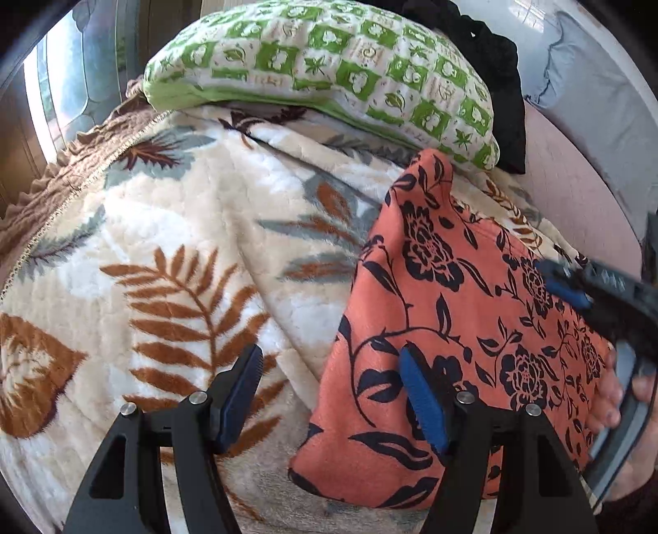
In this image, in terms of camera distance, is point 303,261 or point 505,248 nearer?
point 303,261

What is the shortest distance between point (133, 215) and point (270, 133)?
0.164 metres

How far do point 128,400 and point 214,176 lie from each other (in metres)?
0.201

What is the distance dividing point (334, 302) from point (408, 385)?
0.285ft

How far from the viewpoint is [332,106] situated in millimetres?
252

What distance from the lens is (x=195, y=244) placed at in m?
0.169

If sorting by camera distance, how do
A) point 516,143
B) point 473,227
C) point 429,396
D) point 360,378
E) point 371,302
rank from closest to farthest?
point 429,396 → point 360,378 → point 371,302 → point 473,227 → point 516,143

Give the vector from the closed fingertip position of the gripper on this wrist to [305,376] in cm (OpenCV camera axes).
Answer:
(-1.3, 2.0, 0.8)

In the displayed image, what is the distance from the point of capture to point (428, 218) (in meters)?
0.201

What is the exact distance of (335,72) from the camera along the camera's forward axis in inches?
8.01

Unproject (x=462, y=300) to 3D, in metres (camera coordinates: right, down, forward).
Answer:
(0.103, 0.014, 0.174)

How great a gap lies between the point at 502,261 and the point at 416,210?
0.399 ft

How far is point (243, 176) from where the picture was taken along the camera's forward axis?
215mm

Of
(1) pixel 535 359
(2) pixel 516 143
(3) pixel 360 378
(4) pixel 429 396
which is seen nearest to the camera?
(4) pixel 429 396

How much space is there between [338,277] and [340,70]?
225 millimetres

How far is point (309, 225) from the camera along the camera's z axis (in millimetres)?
200

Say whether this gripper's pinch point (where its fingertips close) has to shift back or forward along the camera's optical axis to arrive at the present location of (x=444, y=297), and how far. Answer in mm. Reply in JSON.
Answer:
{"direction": "forward", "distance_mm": 37}

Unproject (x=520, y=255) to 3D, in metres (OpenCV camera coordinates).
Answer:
(0.228, -0.033, 0.235)

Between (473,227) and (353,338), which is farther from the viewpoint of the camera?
(473,227)

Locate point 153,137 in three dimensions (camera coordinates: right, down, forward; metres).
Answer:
(-0.224, -0.186, 0.226)

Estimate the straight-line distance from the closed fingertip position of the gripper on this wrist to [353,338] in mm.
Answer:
16

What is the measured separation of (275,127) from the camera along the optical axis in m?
0.238

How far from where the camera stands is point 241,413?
0.258 feet

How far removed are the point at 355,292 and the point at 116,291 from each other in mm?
169

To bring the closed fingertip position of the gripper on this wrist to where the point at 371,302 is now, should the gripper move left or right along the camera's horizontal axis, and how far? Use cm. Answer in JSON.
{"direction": "right", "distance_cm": 2.4}

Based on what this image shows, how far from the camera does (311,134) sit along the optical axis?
0.268m

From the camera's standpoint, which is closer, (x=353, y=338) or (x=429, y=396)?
(x=429, y=396)
